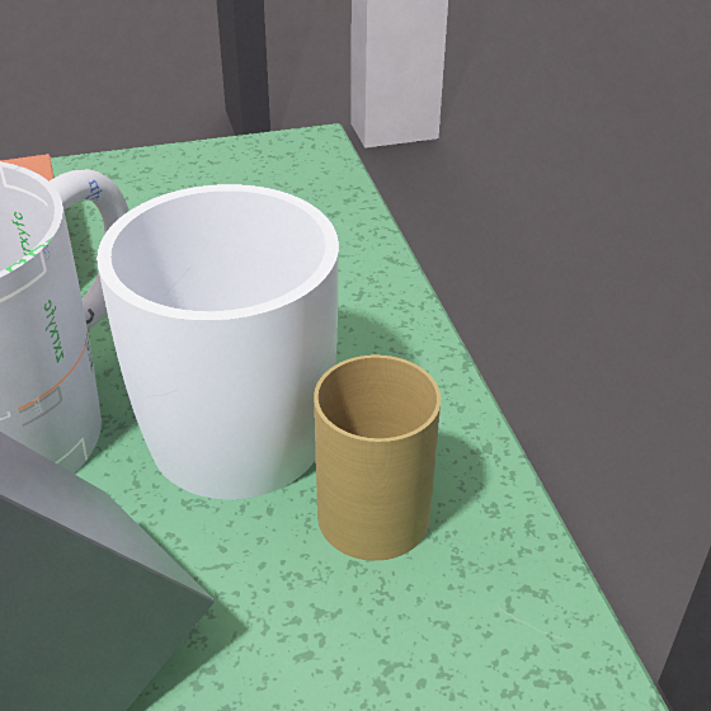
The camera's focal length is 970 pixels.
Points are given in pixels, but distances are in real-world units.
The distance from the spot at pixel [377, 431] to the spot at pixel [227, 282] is 0.073 m.
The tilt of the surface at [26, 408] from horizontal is 88 degrees.
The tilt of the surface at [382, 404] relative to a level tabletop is 90 degrees.
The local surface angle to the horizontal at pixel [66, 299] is 89 degrees.
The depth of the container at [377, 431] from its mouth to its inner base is 0.047 m.
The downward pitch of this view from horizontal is 40 degrees.
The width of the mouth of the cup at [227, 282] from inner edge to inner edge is 0.062 m.
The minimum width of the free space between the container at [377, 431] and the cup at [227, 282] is 0.006 m.
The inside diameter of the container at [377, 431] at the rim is 0.033 m.
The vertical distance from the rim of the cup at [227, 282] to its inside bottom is 0.068 m.
